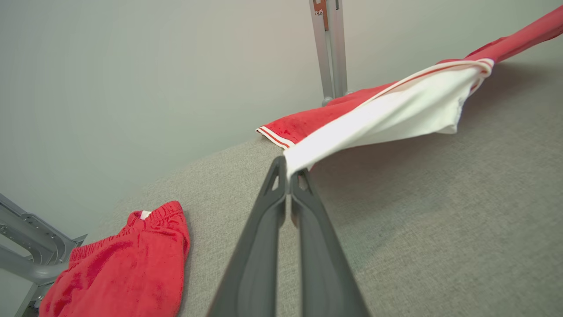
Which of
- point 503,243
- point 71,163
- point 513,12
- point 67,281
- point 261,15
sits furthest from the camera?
point 513,12

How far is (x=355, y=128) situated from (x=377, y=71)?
0.653 m

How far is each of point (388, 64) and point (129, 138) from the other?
0.793 metres

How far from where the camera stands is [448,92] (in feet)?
0.417

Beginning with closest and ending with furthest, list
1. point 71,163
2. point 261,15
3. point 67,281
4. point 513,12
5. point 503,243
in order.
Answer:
1. point 503,243
2. point 67,281
3. point 261,15
4. point 71,163
5. point 513,12

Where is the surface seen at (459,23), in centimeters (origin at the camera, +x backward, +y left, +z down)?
(-63.6, -55.3, -39.3)

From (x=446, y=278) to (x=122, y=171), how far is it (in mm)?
776

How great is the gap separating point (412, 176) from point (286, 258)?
14.2cm

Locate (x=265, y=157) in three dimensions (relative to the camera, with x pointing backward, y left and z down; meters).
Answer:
(-0.299, 0.020, 0.009)

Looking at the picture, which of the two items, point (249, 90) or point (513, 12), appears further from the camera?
point (513, 12)

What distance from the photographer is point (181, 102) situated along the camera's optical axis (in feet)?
1.888

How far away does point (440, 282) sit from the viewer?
13.8 centimetres

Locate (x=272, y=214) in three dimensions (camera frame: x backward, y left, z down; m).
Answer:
(-0.072, 0.003, 0.021)

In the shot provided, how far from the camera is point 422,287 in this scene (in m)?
0.139

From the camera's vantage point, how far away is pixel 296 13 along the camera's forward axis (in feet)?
1.729

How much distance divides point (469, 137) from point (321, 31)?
0.463 metres

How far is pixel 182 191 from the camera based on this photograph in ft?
0.978

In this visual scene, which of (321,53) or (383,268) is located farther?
(321,53)

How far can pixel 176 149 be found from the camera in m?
0.645

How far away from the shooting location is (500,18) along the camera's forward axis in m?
0.661

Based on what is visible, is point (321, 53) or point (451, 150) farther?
point (321, 53)

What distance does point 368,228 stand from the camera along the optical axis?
0.590 ft

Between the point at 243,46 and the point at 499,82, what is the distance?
501 mm
